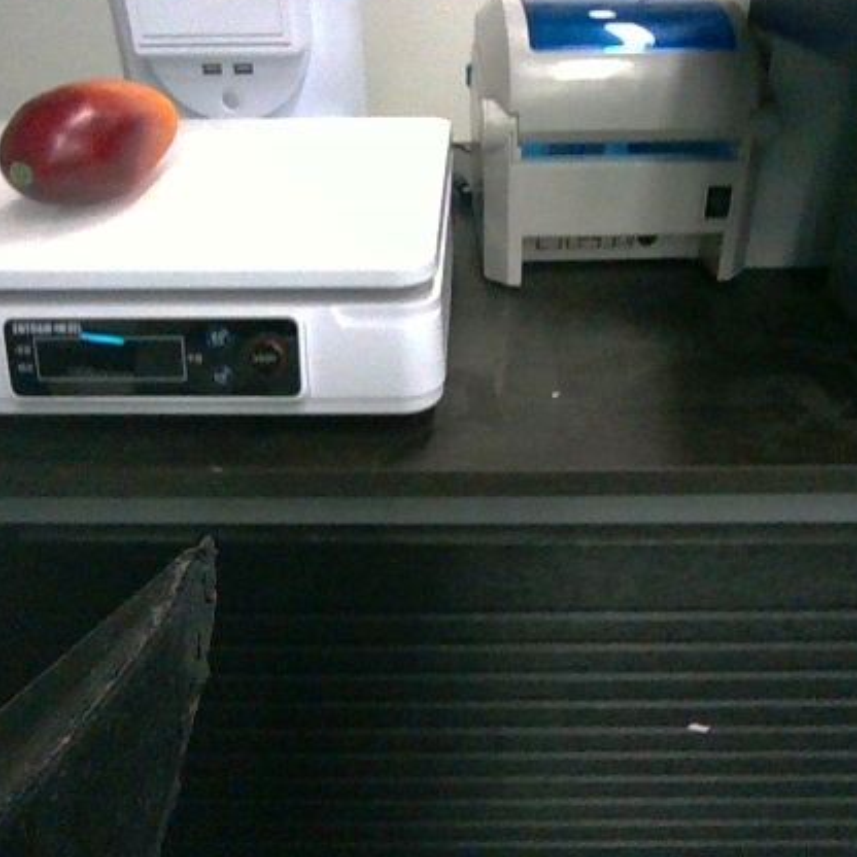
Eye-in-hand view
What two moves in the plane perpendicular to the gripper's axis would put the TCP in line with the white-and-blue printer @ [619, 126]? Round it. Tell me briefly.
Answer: It's 7 cm right and 4 cm down.
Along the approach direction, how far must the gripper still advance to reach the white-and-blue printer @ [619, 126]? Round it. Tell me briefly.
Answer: That'd be 42 cm.
